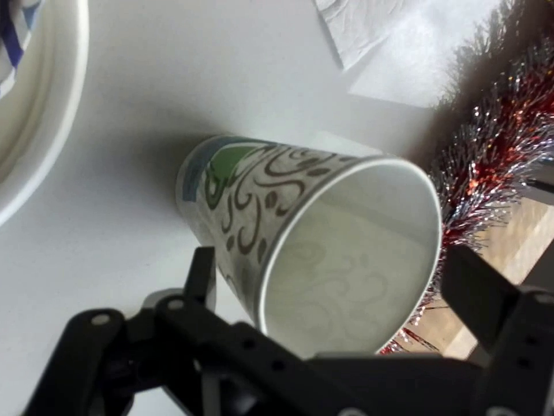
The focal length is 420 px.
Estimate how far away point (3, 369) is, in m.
0.225
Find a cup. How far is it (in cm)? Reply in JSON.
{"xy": [319, 220], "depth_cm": 20.7}
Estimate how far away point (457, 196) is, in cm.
34.8
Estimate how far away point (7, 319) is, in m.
0.216
